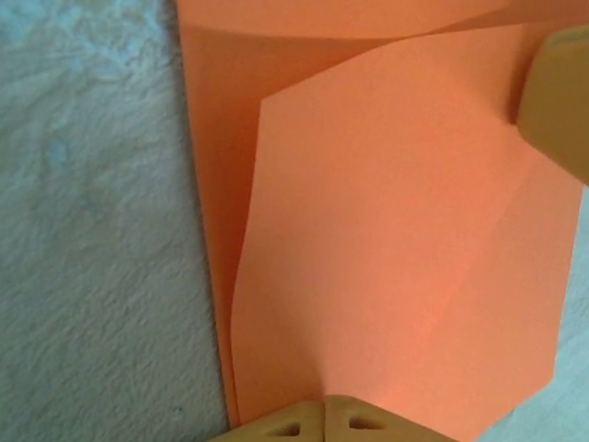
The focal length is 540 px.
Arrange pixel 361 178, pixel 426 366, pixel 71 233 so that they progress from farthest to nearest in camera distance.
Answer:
pixel 426 366, pixel 361 178, pixel 71 233

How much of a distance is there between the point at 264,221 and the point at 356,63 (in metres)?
0.025

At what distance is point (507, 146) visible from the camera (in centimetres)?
10.1

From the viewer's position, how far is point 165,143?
63 millimetres

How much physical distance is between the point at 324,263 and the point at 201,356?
22 millimetres

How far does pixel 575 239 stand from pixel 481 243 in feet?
0.144

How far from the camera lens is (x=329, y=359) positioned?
0.088 metres

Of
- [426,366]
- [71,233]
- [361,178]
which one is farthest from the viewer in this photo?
[426,366]

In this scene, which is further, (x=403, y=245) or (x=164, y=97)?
(x=403, y=245)

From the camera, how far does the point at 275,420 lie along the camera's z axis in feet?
0.269

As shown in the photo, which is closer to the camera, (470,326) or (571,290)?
(470,326)

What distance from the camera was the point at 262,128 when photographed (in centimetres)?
6.9

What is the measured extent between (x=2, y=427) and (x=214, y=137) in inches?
1.61

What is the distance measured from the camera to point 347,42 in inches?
2.87

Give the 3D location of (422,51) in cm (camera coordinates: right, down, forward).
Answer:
(1.9, -2.5, 8.0)

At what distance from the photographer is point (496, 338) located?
0.121 m

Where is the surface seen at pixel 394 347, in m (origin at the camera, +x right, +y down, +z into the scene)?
(0.018, 0.023, 0.098)

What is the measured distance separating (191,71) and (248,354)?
40mm

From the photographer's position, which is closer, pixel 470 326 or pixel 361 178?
pixel 361 178

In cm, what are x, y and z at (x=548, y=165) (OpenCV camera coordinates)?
(5.4, -1.2, 11.2)

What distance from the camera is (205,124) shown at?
0.213ft

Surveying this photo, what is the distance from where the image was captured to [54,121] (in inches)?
2.18
